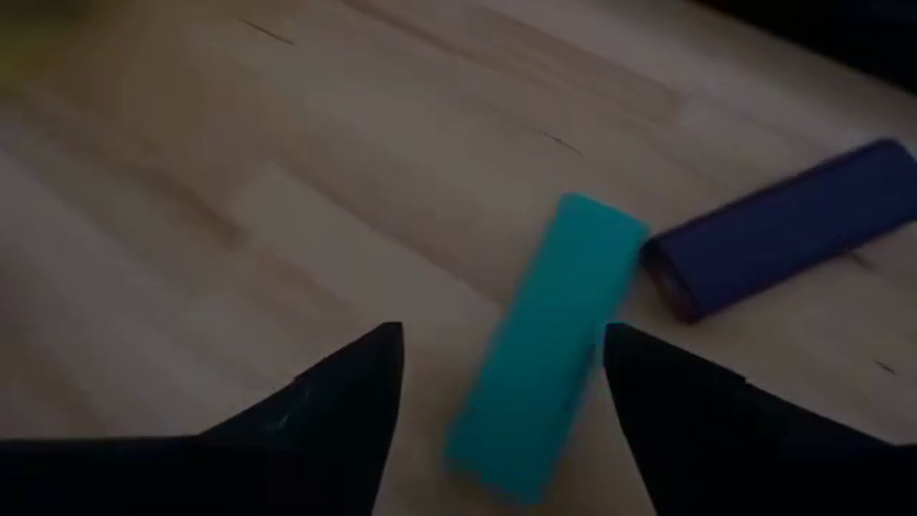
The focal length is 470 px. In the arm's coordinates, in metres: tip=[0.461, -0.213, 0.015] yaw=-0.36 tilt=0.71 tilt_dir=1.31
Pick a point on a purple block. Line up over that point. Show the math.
Purple block: at (781, 228)
Spot straight below the gripper: (507, 346)
Error right in the image: about 0.074 m
Error up in the image: about 0.030 m
Image right, in the arm's axes = (cos(yaw), sin(yaw)) = (cos(-0.36), sin(-0.36)) = (0.936, -0.352)
Image up, in the arm's axes = (-sin(yaw), cos(yaw)) = (0.352, 0.936)
Move = error right * image right + error up * image up = 0.074 * (0.936, -0.352) + 0.030 * (0.352, 0.936) = (0.080, 0.002) m
Goal = tip + move = (0.461, -0.213) + (0.080, 0.002) = (0.541, -0.211) m
Length of the move = sqrt(0.080^2 + 0.002^2) = 0.080 m
Lined up before moving (within 0.02 m)? 0.080 >= 0.02, so no
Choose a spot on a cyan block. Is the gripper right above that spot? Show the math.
Cyan block: at (545, 344)
Spot straight below the gripper: (507, 346)
Error right in the image: about 0.009 m
Error up in the image: about 0.000 m
Image right, in the arm's axes = (cos(yaw), sin(yaw)) = (cos(-0.36), sin(-0.36)) = (0.936, -0.352)
Image up, in the arm's axes = (-sin(yaw), cos(yaw)) = (0.352, 0.936)
Move = error right * image right + error up * image up = 0.009 * (0.936, -0.352) + 0.000 * (0.352, 0.936) = (0.008, -0.003) m
Goal = tip + move = (0.461, -0.213) + (0.008, -0.003) = (0.469, -0.216) m
Length of the move = sqrt(0.008^2 + (-0.003)^2) = 0.009 m
Lined up (within 0.02 m)? 0.009 < 0.02, so yes
